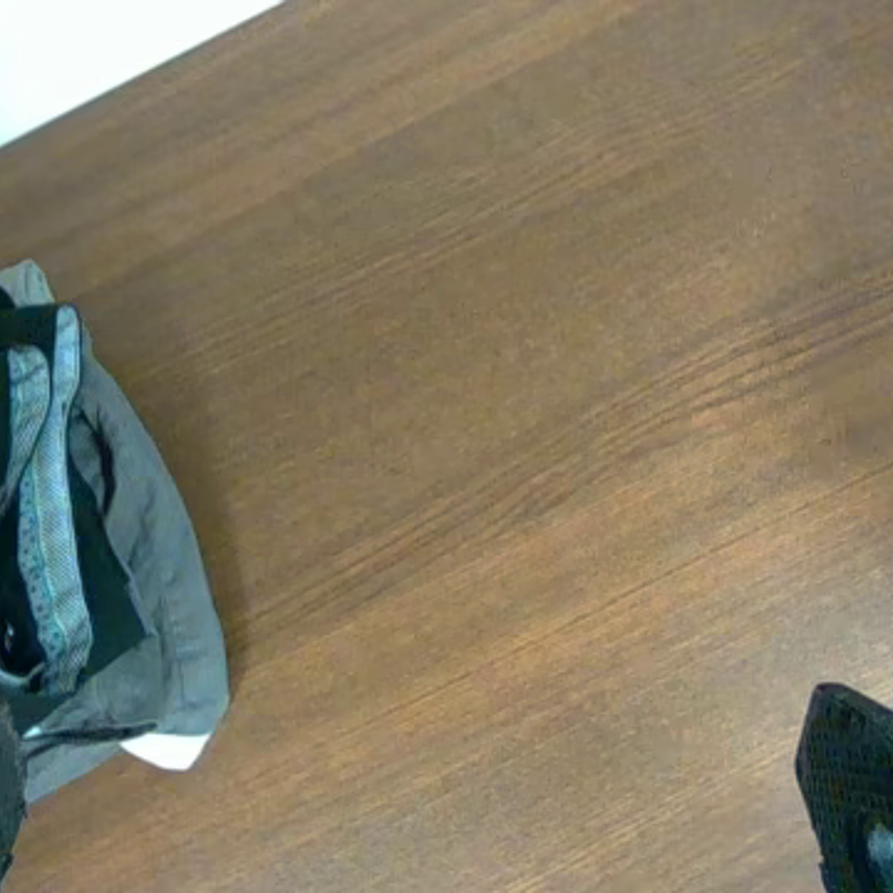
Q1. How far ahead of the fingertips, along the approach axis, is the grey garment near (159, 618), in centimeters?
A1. 28.0 centimetres

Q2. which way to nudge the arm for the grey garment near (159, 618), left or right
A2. Left

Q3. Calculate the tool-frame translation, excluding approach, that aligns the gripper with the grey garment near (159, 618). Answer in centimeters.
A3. Left 14.0 centimetres; down 20.3 centimetres

